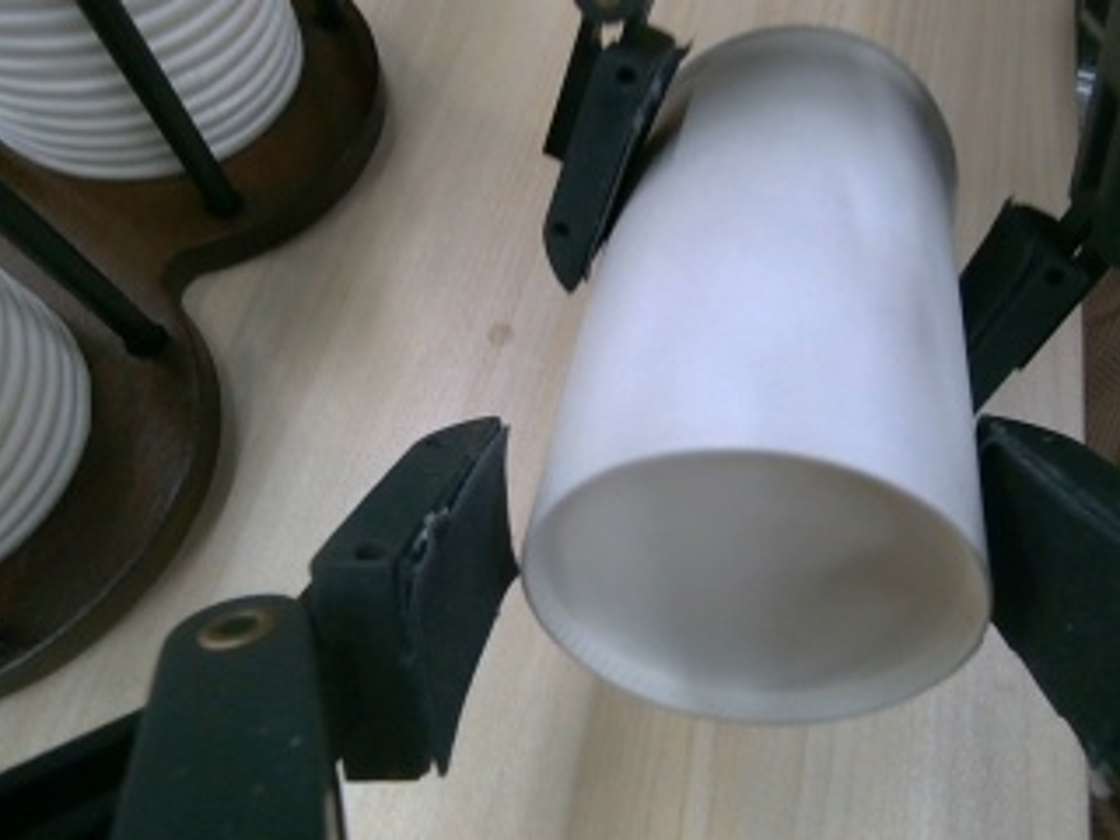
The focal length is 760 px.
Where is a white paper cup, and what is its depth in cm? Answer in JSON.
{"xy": [757, 547], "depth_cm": 6.8}
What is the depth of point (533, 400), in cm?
18.1
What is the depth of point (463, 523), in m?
0.077
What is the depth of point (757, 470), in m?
0.061
